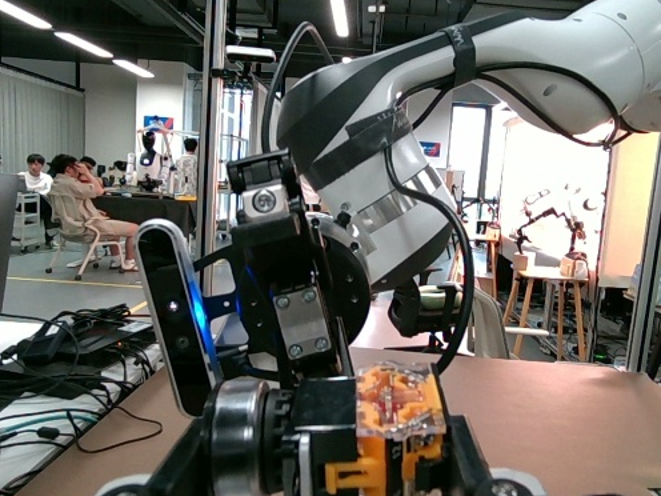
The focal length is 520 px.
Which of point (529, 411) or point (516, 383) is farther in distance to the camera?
point (516, 383)

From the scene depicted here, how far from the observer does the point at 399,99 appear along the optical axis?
418 mm

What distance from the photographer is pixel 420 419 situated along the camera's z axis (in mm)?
137

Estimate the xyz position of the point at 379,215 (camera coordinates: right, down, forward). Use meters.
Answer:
(0.038, -0.025, 0.396)

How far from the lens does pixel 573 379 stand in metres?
1.295

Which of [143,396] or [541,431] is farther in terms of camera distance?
[143,396]

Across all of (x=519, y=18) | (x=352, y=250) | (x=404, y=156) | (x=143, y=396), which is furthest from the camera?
(x=143, y=396)

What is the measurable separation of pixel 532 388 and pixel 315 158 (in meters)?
1.040

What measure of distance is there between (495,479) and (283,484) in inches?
2.18

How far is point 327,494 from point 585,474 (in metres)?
0.888

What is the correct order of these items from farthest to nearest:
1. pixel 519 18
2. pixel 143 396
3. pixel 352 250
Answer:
pixel 143 396 → pixel 519 18 → pixel 352 250

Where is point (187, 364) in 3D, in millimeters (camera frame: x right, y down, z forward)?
(-72, 59, 265)

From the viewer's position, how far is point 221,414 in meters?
0.141

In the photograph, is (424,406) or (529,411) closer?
(424,406)

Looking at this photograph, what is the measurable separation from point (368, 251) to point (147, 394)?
859 millimetres

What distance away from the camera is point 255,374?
0.948 feet

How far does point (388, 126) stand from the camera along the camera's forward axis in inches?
15.48

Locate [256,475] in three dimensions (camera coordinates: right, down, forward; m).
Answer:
(-0.019, 0.058, 0.134)

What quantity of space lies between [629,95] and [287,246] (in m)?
0.352

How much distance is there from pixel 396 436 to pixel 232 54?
128.5cm

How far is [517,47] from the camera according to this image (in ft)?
1.391

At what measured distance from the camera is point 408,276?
398 mm

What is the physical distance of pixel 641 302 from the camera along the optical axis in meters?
1.430
